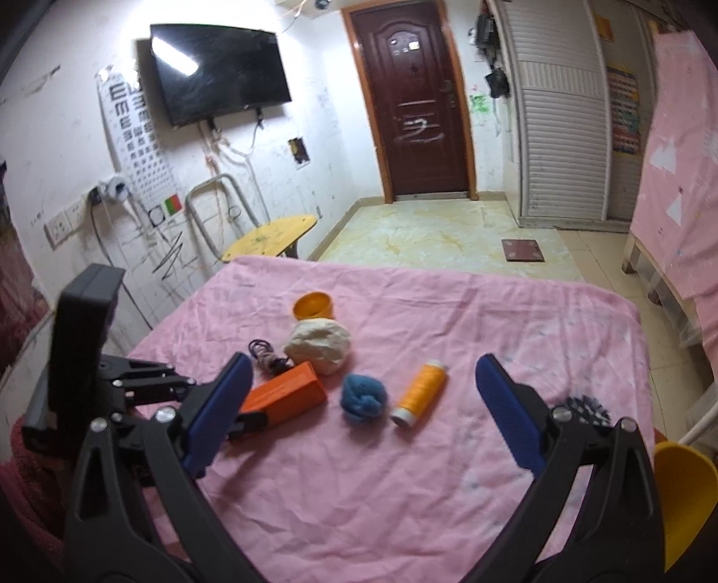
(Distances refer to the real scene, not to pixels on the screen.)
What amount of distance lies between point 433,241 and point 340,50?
6.291ft

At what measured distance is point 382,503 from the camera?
0.411 feet

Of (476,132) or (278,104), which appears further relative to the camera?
(476,132)

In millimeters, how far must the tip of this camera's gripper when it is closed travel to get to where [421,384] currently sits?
74

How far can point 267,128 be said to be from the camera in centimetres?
137.5

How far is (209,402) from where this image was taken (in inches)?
2.79

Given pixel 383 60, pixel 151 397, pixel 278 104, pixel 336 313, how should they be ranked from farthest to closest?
pixel 383 60 → pixel 278 104 → pixel 336 313 → pixel 151 397

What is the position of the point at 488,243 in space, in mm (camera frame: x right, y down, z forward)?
(836, -267, 1711)

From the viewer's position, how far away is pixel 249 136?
124.6 centimetres

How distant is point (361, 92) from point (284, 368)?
2.531m

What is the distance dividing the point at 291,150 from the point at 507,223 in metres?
1.647

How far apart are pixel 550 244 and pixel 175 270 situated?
6.904ft

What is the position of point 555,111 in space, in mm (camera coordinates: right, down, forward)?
(1248, -1115, 1204)

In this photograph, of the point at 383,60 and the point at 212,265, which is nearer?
the point at 212,265

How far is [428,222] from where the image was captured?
2134mm

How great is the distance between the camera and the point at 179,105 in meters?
0.743

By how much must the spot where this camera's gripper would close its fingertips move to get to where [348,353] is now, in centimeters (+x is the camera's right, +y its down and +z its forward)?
(-1.4, 2.5, 10.5)

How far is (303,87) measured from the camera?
5.483 feet

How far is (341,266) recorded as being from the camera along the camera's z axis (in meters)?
0.344

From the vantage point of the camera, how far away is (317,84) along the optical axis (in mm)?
1862

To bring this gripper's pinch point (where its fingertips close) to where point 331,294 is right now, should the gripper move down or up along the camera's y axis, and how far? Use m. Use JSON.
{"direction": "up", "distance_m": 0.024}

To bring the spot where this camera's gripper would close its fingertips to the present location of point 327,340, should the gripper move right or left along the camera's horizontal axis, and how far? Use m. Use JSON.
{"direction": "left", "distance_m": 0.029}

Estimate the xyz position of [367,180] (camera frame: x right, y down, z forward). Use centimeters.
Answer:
(3.5, -100.6, 257.5)

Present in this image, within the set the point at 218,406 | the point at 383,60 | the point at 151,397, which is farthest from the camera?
the point at 383,60

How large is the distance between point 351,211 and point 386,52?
1574mm

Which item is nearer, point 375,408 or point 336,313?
point 375,408

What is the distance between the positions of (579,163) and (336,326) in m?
2.065
